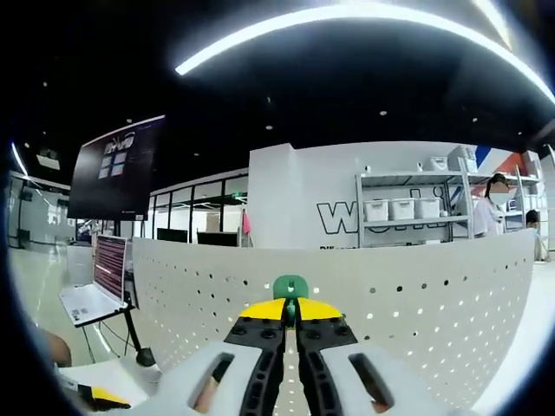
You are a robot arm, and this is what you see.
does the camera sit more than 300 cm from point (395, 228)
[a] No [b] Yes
a
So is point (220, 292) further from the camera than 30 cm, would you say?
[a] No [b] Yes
a
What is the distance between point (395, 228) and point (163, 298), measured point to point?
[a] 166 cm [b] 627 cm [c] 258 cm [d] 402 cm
c
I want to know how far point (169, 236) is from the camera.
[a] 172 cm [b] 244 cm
b
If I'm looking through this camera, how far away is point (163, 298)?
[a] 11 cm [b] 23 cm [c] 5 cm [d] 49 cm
b
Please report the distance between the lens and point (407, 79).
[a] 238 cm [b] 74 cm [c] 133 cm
c
